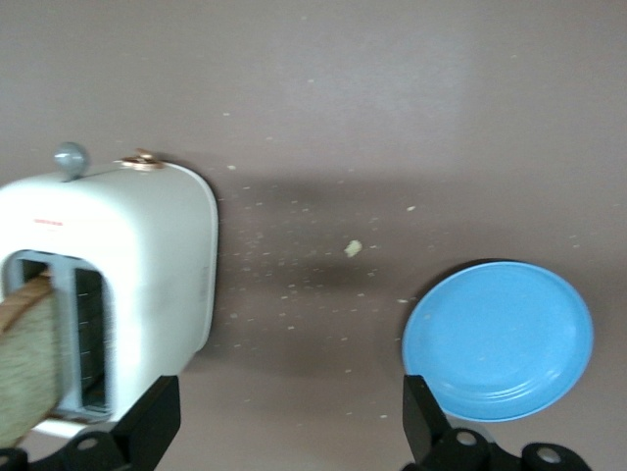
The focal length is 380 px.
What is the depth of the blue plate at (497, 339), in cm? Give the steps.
Physical size ≈ 19.0 cm
Edges: (442, 281), (556, 399)
Size in pixels = √((556 - 442)² + (399 - 281)²) = 164 px
Depth = focal length × physical size / size in pixels = 380 × 19.0 / 164 = 44.0 cm
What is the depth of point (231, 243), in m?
0.431
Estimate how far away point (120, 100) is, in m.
0.396
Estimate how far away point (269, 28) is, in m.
0.366
